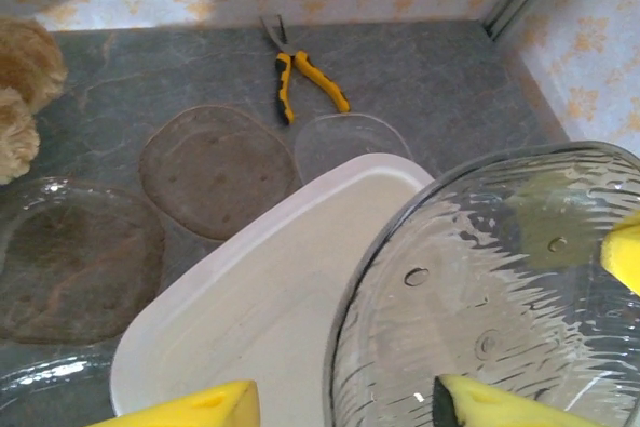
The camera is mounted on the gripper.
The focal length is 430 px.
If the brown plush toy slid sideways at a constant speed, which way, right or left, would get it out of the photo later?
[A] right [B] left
A
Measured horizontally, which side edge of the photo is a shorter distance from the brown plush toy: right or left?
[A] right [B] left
B
